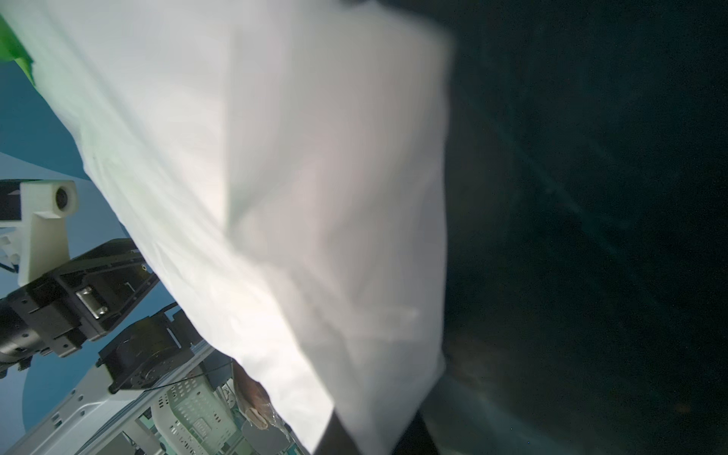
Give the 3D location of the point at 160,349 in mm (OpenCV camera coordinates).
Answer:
(-307, 182, 389)

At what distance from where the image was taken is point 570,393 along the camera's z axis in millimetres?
79

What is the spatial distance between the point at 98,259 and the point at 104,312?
4.3 cm

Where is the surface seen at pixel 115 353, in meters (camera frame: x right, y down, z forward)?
(-0.349, 0.174, 0.360)

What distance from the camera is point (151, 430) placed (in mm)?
711

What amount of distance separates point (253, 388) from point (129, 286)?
594mm

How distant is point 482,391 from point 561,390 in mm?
27

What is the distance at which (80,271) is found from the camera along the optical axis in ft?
0.700

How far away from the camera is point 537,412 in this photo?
8.6 centimetres

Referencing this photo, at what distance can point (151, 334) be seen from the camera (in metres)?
0.391

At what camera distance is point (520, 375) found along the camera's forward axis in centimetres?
8.7

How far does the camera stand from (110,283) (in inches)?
8.87

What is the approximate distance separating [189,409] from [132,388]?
0.469 metres

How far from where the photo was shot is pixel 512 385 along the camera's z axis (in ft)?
0.294

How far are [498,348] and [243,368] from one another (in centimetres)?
8.9

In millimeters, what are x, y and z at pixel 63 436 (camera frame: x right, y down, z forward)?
(-406, 271, 346)

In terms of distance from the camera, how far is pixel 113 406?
0.373 meters

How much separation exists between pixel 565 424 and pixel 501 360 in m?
0.031
